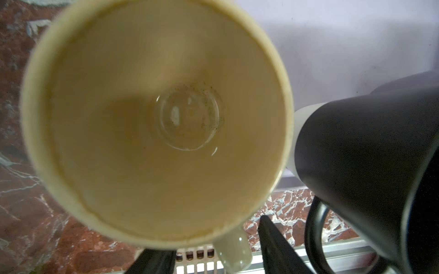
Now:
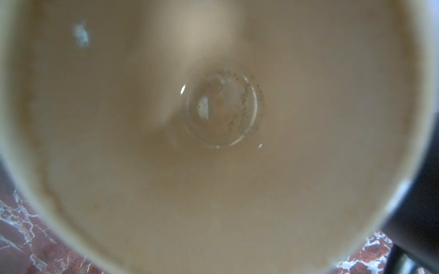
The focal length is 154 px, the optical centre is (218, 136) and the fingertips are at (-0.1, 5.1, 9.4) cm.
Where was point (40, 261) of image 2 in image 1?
[1, 240]
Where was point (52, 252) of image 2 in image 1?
[15, 230]
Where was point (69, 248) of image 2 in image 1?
[35, 224]
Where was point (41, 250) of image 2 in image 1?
[1, 228]
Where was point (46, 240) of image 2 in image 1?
[7, 217]
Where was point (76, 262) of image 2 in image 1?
[43, 238]
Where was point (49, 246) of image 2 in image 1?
[10, 223]
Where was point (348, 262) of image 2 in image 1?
[291, 221]
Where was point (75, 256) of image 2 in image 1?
[41, 232]
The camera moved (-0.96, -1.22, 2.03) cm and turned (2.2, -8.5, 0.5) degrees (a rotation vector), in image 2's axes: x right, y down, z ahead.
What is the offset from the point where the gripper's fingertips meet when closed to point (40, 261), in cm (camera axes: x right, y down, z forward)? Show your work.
Match in image 1: (1, 240)
Lens distortion: small
With the camera's turn undone = (1, 240) rotated by (-2.2, 8.5, -0.5) degrees = (55, 232)
Disparity in y = 232 - 261 = -29 px
Pixels from centre = 232 - 136 = 96 px
Depth = (focal length · move down - pixels from centre · move ahead) / disparity = (154 · (-1.22) - 96 · 2.03) / (-29) = (-187.88 - 194.88) / (-29) = -382.76 / (-29) = 13.2 cm
Right of the camera ≈ -15.3 cm
Down from the camera ≈ 10.1 cm
From the fingertips = (right, down, depth) - fingertips = (-15.3, 10.1, 13.2) - (-0.1, 5.1, 9.4) = (-15.2, 5.0, 3.8) cm
If I closed now, would that point be between the fingertips? no
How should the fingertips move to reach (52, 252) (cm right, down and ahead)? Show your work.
Match in image 1: (15, 230)
Lens distortion: small
With the camera's turn undone = (15, 230) rotated by (-2.2, 8.5, -0.5) degrees = (65, 224)
Disparity in y = 224 - 252 = -28 px
Pixels from centre = 224 - 136 = 88 px
Depth = (focal length · move down - pixels from centre · move ahead) / disparity = (154 · (-1.22) - 88 · 2.03) / (-28) = (-187.88 - 178.64) / (-28) = -366.52 / (-28) = 13.1 cm
Right of the camera ≈ -14.2 cm
Down from the camera ≈ 9.3 cm
From the fingertips = (right, down, depth) - fingertips = (-14.2, 9.3, 13.1) - (-0.1, 5.1, 9.4) = (-14.1, 4.2, 3.7) cm
If I closed now, would that point be between the fingertips? no
